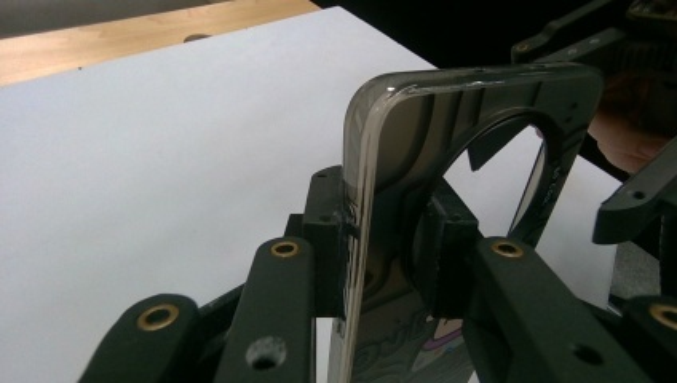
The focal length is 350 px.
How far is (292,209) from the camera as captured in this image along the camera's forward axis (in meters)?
0.284

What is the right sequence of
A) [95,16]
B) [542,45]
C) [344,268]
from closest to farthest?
1. [344,268]
2. [542,45]
3. [95,16]

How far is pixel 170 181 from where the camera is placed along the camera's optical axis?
27.0 centimetres

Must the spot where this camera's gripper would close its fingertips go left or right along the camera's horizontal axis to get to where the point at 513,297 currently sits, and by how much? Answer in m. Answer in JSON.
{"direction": "right", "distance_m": 0.020}

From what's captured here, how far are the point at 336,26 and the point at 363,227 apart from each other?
50.6 centimetres

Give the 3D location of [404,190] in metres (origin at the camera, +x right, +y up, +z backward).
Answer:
(0.016, 0.000, -0.082)

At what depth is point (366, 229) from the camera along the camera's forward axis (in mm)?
82

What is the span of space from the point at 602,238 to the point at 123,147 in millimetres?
314

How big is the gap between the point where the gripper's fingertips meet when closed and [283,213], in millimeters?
177

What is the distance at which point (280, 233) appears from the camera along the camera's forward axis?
26.7cm

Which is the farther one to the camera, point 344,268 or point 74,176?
point 74,176

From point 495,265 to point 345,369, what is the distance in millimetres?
55

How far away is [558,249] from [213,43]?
0.435 metres

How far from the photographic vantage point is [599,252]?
35.1 centimetres

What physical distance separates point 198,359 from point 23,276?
0.217 m

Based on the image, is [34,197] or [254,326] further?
[34,197]

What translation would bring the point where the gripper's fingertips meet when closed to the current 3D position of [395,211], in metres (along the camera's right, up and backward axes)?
(0.004, -0.003, 0.028)

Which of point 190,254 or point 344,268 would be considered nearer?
point 344,268

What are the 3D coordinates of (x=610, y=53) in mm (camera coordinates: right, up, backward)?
(123, 63, -156)

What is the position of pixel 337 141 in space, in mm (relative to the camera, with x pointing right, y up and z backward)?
(-1, 51, -354)

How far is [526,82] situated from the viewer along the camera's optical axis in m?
0.080

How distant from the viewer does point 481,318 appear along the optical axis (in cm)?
7.1

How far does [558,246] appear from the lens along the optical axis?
1.116 ft

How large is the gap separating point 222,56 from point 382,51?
0.231 metres

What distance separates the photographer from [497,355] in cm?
6.5

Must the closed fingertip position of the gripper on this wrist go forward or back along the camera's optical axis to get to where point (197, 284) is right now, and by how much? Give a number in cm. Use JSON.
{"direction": "forward", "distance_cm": 11.4}

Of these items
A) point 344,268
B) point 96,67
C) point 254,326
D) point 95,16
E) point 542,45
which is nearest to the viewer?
point 254,326
